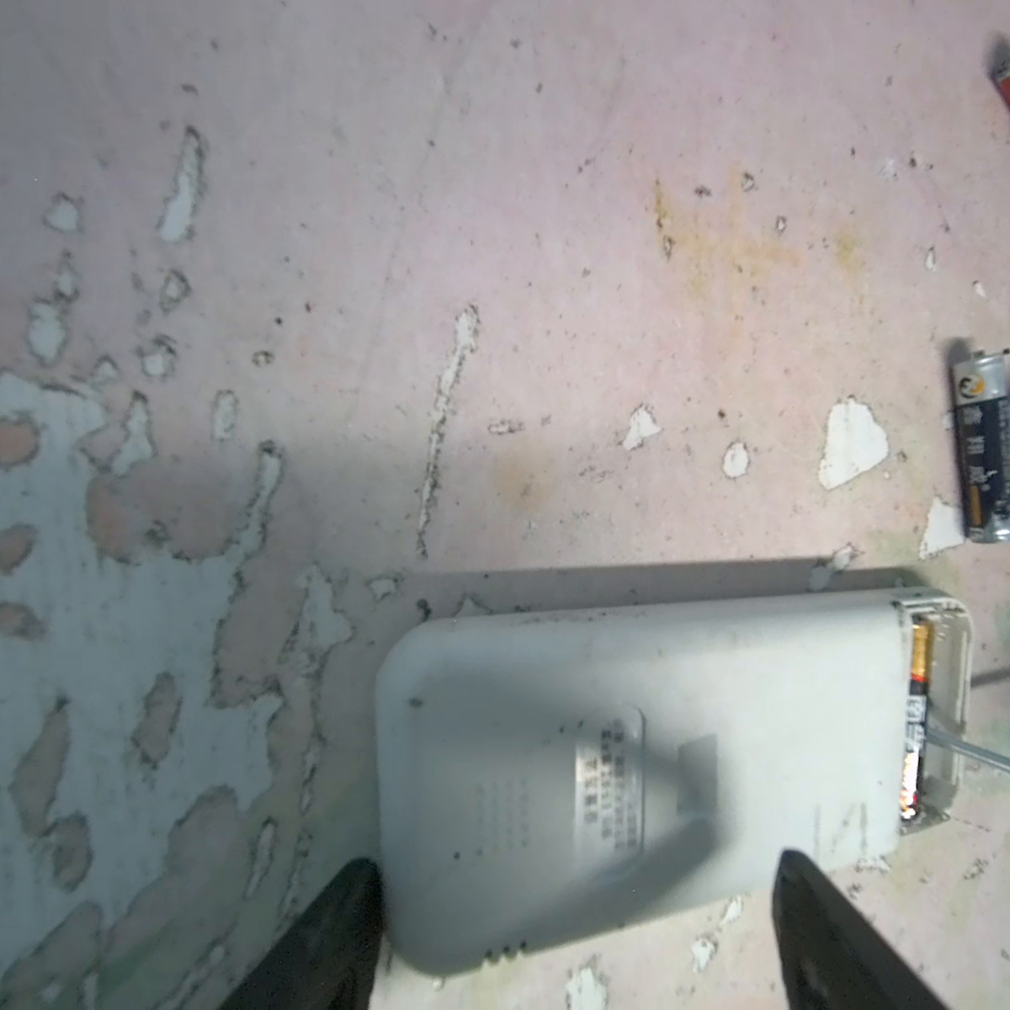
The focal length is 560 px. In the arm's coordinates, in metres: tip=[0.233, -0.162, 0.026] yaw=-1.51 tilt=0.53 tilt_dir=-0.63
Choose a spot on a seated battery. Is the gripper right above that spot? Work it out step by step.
Seated battery: at (915, 726)
Spot straight below the gripper: (562, 873)
Offset right in the picture ≈ 0.085 m
Offset up in the picture ≈ 0.012 m
Picture right, in the arm's axes = (cos(yaw), sin(yaw)) = (cos(-1.51), sin(-1.51)) = (0.061, -0.998)
Picture up, in the arm's axes = (-sin(yaw), cos(yaw)) = (0.998, 0.061)
Move = offset right × picture right + offset up × picture up = 0.085 × (0.061, -0.998) + 0.012 × (0.998, 0.061) = (0.017, -0.084) m
Goal = tip + move = (0.233, -0.162) + (0.017, -0.084) = (0.250, -0.246) m
Distance to move = √(0.017² + (-0.084)²) = 0.086 m
Lined up (within 0.02 m)? 0.086 ≥ 0.02, so no
